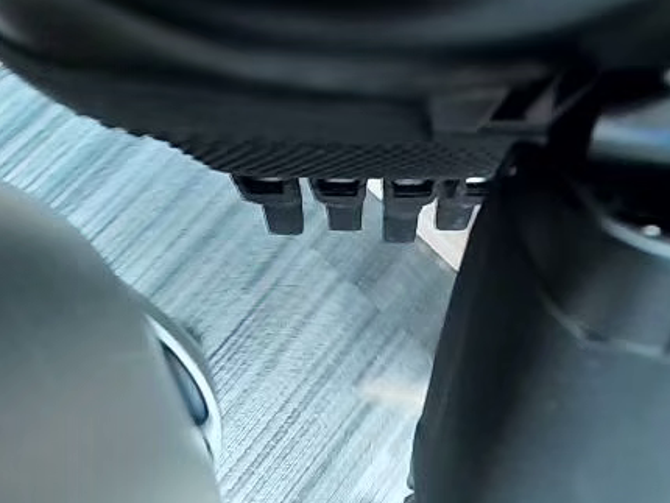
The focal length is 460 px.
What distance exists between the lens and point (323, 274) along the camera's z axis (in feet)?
2.021

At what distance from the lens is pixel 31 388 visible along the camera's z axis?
0.371ft

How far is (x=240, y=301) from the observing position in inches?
22.93

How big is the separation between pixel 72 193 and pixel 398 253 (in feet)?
1.307

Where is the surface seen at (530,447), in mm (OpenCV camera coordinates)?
(21, 21, 47)

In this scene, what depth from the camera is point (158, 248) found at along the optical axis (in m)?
0.573

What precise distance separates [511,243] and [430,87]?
17 mm

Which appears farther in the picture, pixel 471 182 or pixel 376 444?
pixel 376 444

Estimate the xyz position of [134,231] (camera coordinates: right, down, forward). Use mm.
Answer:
(-232, -21, 570)

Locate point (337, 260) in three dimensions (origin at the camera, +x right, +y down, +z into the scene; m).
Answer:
(0.004, 0.013, 0.624)

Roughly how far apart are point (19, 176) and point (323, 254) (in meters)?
0.348

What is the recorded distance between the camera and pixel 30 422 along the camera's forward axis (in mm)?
108

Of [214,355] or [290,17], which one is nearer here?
[290,17]

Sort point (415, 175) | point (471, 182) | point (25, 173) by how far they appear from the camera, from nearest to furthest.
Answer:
1. point (415, 175)
2. point (471, 182)
3. point (25, 173)

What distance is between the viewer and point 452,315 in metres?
0.060

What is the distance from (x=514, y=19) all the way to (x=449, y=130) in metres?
0.014

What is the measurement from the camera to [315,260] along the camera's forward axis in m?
0.616

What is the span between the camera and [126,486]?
0.418ft

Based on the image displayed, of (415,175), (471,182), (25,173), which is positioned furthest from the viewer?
(25,173)

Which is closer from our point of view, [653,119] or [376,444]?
[653,119]

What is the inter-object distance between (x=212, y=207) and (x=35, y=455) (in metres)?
0.533

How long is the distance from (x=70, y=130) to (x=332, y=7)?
62.7 cm

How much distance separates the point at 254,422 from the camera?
0.555 metres
